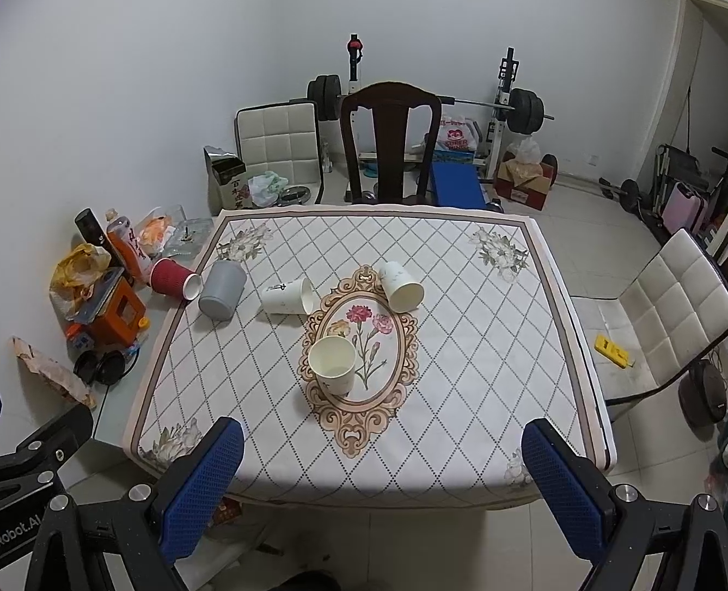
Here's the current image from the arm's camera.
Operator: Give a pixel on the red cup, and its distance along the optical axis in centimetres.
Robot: (173, 277), 67 cm
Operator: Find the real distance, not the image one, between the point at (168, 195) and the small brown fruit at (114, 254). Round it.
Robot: No small brown fruit in view, so I can't say.
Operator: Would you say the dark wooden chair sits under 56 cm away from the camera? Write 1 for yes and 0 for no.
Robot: 0
